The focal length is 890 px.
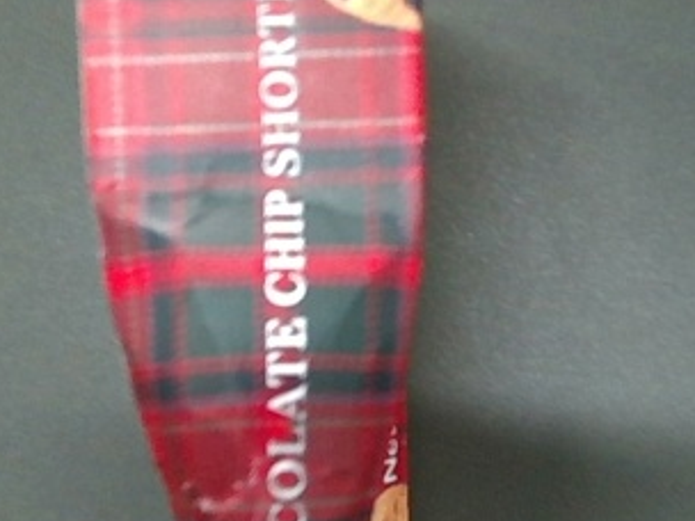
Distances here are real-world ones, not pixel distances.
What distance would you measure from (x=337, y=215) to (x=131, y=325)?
0.023 metres

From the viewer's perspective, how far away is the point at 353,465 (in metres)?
0.090

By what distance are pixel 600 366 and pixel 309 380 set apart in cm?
11.5

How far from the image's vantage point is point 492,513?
7.37 inches

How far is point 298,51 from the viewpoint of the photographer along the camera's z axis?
0.089 meters

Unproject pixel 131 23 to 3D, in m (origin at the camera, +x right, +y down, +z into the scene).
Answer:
(-0.021, -0.023, 0.089)

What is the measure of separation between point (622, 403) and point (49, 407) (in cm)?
12.9

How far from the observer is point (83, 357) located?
20.4cm

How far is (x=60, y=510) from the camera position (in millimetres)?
201

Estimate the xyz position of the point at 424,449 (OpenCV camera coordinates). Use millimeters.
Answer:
(17, 41, 191)

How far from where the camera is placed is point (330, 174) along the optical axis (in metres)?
0.088

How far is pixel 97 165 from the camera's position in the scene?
89mm

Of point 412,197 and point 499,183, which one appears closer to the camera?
point 412,197

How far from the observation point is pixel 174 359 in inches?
3.48

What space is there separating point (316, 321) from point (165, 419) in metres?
0.018
